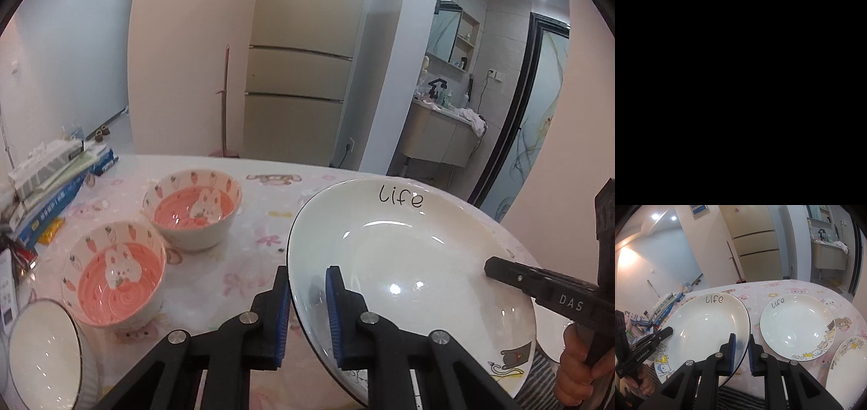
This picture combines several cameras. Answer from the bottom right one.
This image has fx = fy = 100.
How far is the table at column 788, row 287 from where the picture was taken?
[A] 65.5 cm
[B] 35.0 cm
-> B
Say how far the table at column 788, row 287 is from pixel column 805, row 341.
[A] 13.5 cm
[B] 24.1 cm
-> B
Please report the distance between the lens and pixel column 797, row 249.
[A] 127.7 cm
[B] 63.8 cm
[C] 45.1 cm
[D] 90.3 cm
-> D
